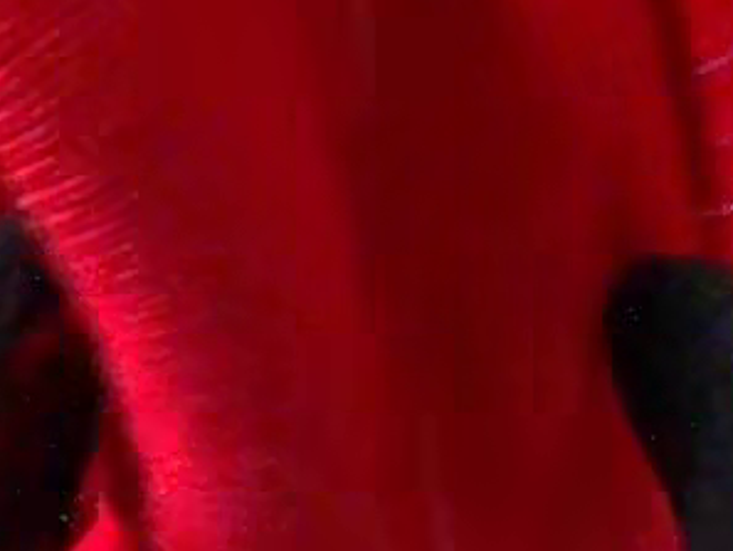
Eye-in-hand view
<question>Which of these two is further from the camera: pixel x=497, y=124, pixel x=80, y=475?</question>
<answer>pixel x=497, y=124</answer>
<question>what is distance of pixel x=536, y=159 to the camera
Give it in millimeters. Digits only.</question>
<answer>99</answer>
<question>Between pixel x=724, y=386 and pixel x=497, y=124, what's the distance? Give it in millimeters. Digits only.</question>
<answer>32</answer>
<question>How far from the camera would you say pixel x=50, y=458 is? Give it in millimeters. Digits only.</question>
<answer>69</answer>
<question>Find which of pixel x=255, y=463 and pixel x=667, y=16 lies farther from the camera.</question>
<answer>pixel x=667, y=16</answer>
<question>Work out how far pixel x=80, y=475 is from pixel x=667, y=16. Give it in millimeters. Digits only.</question>
<answer>71</answer>
